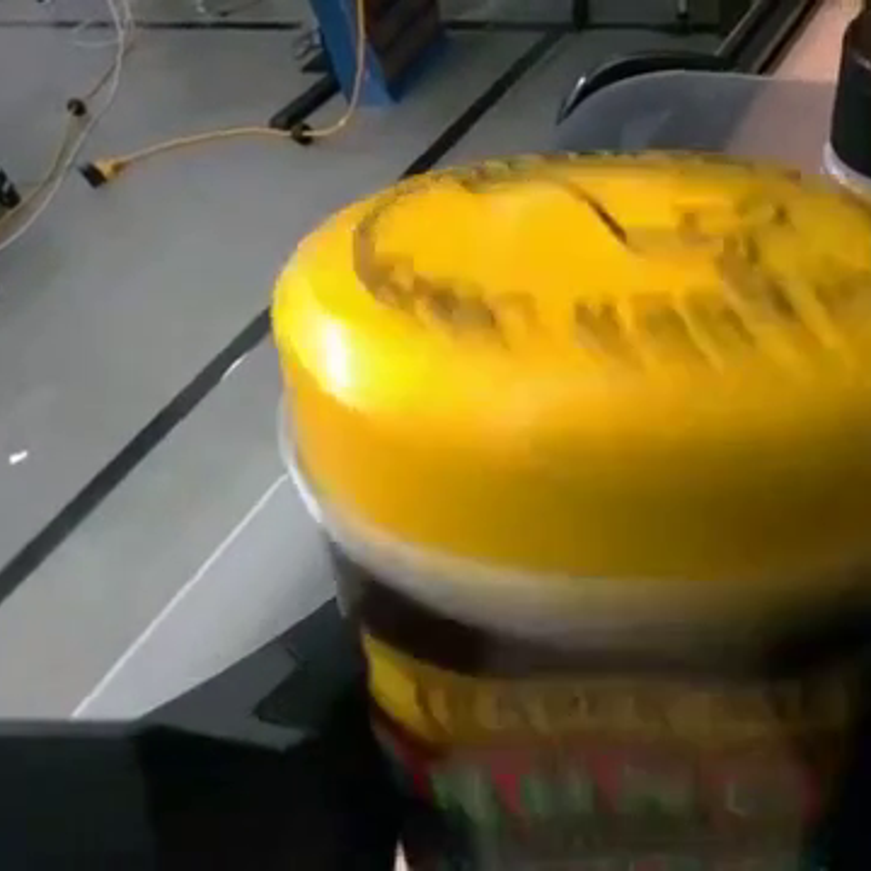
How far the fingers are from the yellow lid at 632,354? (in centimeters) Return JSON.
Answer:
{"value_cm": 6.1}
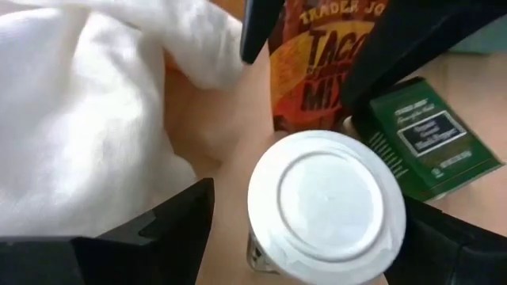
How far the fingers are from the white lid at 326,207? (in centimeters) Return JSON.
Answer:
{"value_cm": 4.1}
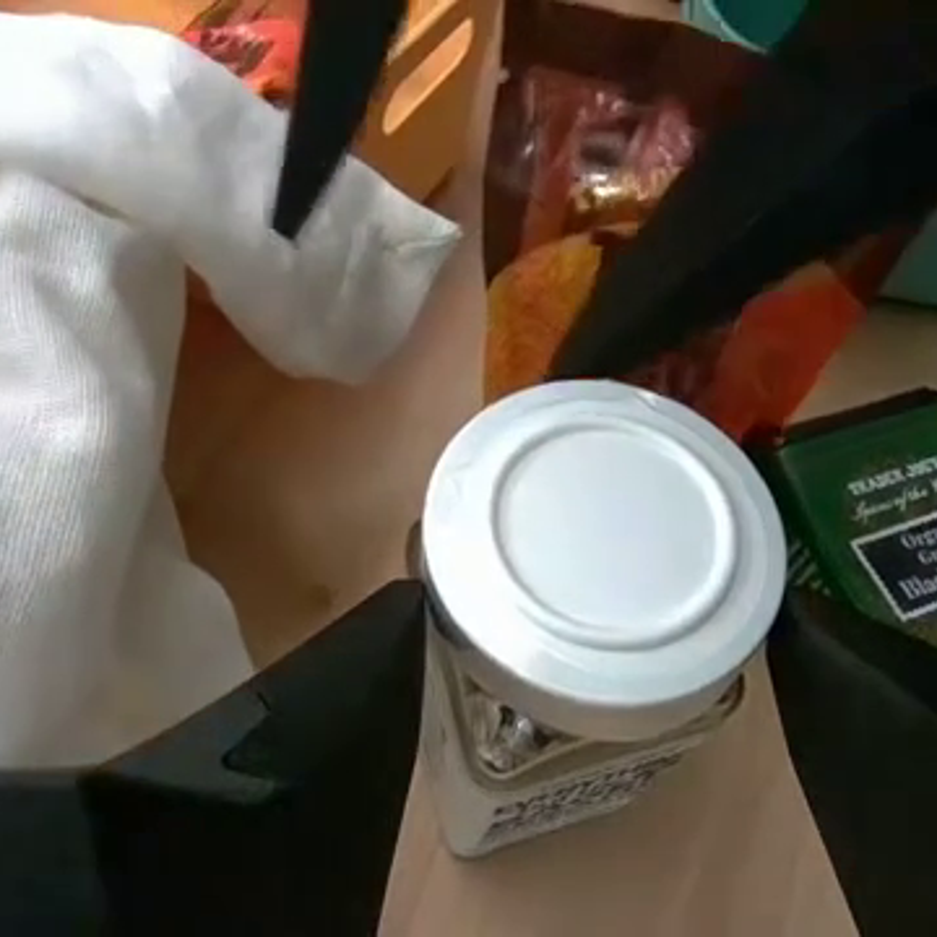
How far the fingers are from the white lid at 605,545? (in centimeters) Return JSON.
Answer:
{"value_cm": 1.4}
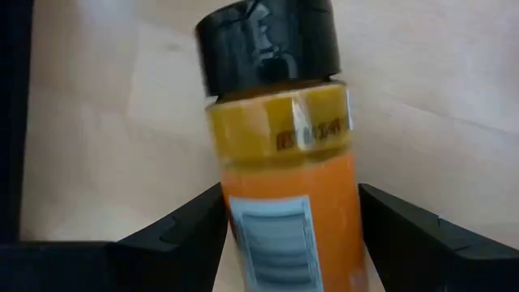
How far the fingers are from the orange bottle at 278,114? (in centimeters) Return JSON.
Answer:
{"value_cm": 5.0}
